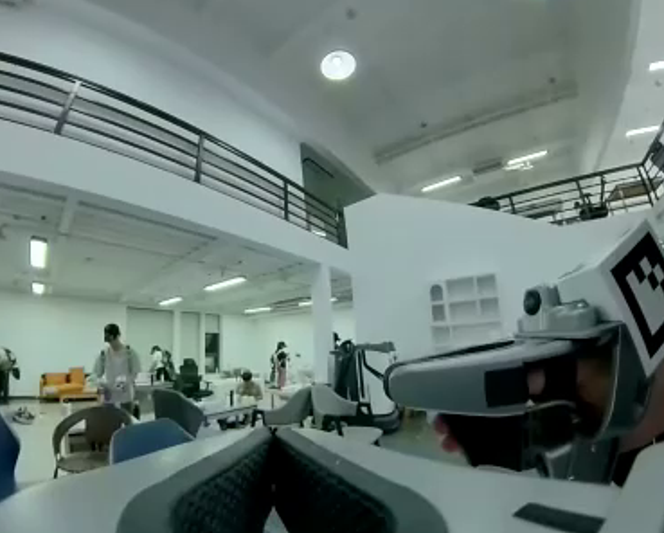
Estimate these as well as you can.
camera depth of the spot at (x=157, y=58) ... 3.41 metres
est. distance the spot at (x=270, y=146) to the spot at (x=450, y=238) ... 4.10 metres
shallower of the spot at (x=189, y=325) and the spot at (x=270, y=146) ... the spot at (x=270, y=146)
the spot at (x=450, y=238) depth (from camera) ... 5.25 metres
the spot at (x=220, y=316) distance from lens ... 8.16 metres
